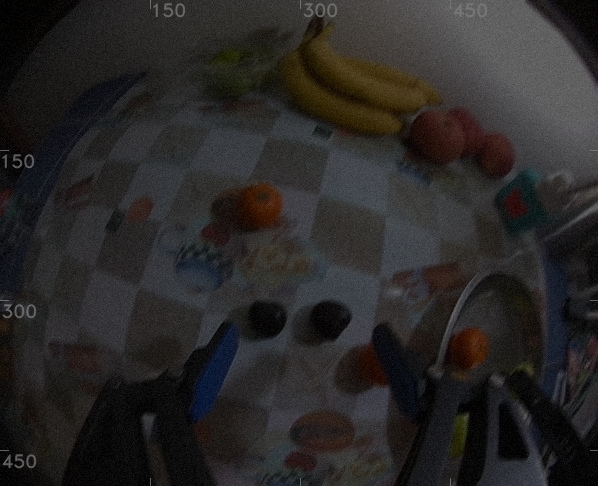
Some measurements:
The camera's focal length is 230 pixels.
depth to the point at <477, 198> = 9.7 in
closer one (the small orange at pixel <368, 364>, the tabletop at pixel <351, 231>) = the small orange
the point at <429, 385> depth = 2.6 in
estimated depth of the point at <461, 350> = 6.2 in
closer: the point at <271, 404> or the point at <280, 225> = the point at <271, 404>
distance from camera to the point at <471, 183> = 10.0 in
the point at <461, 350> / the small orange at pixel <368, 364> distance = 3.7 in
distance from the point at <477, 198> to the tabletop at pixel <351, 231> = 8.6 in
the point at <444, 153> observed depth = 8.6 in
